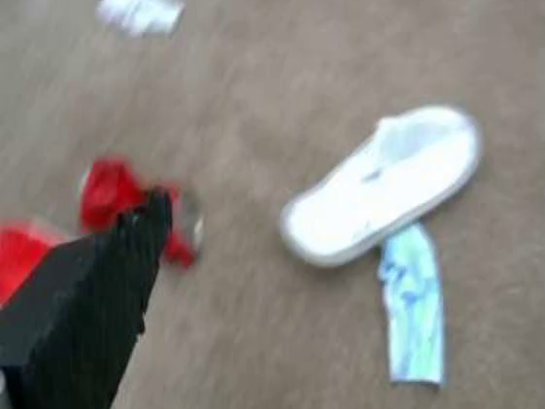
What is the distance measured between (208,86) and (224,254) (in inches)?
7.89

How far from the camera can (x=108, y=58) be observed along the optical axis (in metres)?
0.657

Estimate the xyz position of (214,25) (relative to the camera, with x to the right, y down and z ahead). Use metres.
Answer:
(-0.080, -0.190, 0.687)

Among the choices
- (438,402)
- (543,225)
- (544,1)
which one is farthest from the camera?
(544,1)

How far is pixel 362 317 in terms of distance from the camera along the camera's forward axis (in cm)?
45.9

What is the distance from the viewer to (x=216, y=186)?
0.547m

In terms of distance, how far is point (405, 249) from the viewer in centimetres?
47.0

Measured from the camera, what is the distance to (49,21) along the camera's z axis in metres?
0.697

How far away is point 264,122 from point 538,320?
35.3 centimetres

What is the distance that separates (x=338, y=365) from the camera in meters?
0.436

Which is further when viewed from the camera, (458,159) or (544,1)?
(544,1)

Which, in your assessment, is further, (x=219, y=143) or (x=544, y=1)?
(x=544, y=1)

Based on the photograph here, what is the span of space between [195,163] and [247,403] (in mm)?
229

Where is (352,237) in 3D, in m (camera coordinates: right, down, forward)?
(0.080, 0.025, 0.462)

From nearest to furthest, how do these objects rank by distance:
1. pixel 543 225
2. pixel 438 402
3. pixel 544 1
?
pixel 438 402
pixel 543 225
pixel 544 1

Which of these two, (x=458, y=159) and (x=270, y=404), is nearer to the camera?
(x=270, y=404)

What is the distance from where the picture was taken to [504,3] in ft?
2.322

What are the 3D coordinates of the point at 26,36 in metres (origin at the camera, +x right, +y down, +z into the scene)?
(-0.329, -0.170, 0.681)

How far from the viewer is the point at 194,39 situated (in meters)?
0.673

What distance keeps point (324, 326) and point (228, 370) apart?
9.5cm

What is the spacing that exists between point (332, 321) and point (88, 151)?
1.065 ft

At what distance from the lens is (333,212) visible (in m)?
0.480

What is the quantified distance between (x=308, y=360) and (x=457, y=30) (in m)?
0.452
